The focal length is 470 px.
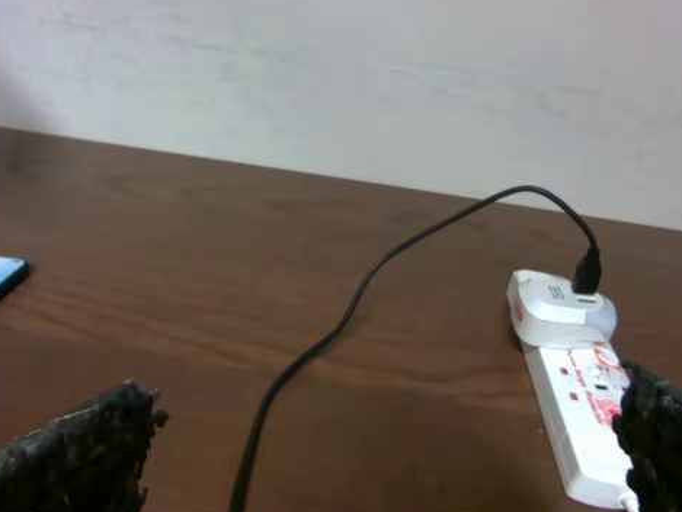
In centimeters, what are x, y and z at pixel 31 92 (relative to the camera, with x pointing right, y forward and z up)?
(-39.5, 62.6, 21.0)

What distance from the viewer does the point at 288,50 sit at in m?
0.555

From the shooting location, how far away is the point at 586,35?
1.642ft

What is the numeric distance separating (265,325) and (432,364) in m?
0.130

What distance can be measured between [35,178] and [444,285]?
0.470 metres

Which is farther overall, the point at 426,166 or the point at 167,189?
the point at 426,166

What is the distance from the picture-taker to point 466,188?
0.609 metres

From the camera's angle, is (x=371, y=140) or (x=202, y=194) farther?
(x=371, y=140)

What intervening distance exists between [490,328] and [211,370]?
8.63 inches

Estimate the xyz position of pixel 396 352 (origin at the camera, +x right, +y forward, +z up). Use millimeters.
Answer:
(42, 351, -72)

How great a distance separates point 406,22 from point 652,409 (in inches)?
20.87

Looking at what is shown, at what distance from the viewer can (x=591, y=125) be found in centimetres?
54.7

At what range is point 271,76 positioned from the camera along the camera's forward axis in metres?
0.573

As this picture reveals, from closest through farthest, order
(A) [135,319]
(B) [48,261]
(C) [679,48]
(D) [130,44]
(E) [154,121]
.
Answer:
(A) [135,319] → (B) [48,261] → (C) [679,48] → (D) [130,44] → (E) [154,121]

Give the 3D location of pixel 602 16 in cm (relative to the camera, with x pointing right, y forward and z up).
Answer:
(28.6, 49.0, 26.1)

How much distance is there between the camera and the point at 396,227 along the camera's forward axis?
20.40 inches

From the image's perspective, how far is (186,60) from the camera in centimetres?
57.7

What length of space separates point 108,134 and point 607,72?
24.60 inches

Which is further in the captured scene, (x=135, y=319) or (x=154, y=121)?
(x=154, y=121)

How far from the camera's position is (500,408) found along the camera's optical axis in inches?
12.26

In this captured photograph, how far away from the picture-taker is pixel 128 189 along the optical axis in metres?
0.546

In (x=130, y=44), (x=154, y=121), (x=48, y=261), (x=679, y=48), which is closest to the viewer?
(x=48, y=261)

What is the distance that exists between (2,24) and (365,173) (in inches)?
18.52
